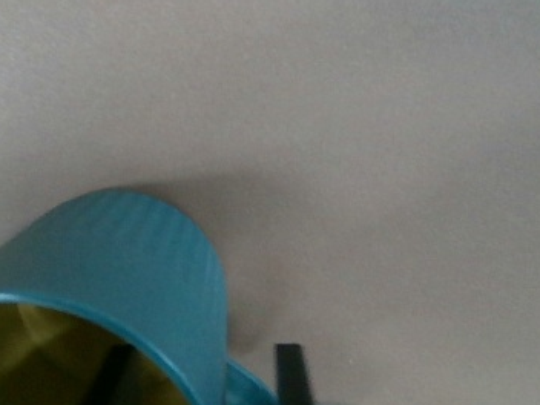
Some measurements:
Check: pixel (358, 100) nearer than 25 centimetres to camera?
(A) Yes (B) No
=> A
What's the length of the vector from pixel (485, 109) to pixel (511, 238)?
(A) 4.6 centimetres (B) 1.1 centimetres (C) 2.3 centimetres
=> A
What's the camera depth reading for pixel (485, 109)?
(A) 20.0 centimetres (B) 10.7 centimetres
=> A
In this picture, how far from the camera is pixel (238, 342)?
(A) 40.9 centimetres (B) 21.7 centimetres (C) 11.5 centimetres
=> B
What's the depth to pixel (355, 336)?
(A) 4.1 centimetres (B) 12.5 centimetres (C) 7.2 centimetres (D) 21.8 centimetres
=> D
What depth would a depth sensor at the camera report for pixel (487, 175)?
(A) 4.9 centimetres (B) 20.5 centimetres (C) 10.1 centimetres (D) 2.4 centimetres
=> B
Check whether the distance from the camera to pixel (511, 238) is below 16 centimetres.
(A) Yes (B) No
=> B
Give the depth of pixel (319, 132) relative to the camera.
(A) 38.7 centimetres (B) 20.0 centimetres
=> B
